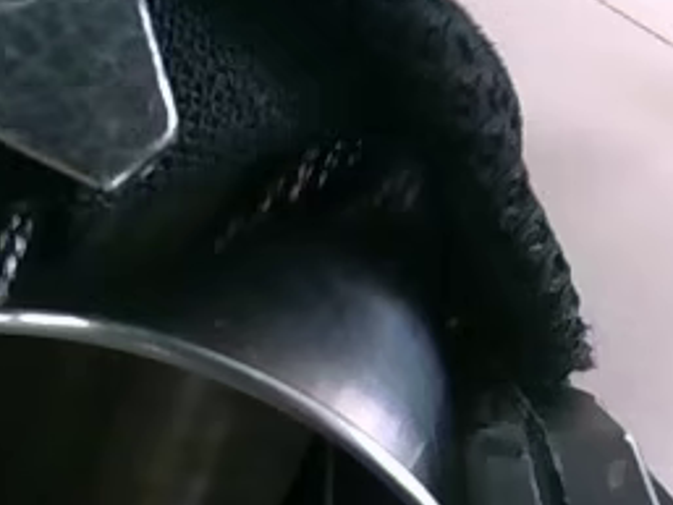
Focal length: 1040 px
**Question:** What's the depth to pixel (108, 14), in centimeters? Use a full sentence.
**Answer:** From the lens, pixel (108, 14) is about 5.9 cm away.

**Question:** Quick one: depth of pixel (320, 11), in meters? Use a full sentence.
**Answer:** In this image, the depth of pixel (320, 11) is roughly 0.073 m.

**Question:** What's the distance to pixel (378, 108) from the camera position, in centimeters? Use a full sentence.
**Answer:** Looking through the camera, pixel (378, 108) is about 7.9 cm away.

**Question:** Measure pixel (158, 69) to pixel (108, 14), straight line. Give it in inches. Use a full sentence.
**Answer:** The estimated distance from pixel (108, 14) to pixel (158, 69) is 0.2 in.

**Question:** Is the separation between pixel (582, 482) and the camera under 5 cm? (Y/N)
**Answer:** N.

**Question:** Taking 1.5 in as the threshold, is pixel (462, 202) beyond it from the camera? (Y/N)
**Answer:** Y.

